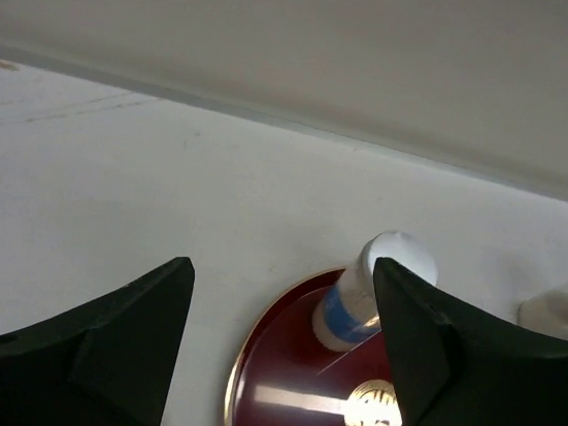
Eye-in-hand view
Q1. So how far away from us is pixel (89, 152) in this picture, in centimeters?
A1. 46.5 cm.

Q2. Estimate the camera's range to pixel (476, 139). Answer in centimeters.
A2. 55.9 cm.

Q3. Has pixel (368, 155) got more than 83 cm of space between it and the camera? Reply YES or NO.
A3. NO.

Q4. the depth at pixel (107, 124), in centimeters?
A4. 49.2 cm.

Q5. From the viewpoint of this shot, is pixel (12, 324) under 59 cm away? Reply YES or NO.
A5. YES.

